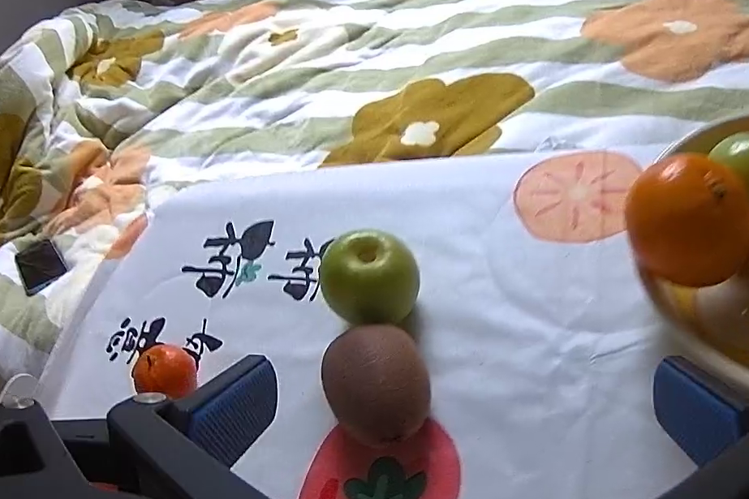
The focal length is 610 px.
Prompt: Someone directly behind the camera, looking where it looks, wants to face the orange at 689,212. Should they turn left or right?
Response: right

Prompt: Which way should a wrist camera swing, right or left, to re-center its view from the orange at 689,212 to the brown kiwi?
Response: left

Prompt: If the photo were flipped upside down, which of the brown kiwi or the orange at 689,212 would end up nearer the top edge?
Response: the brown kiwi

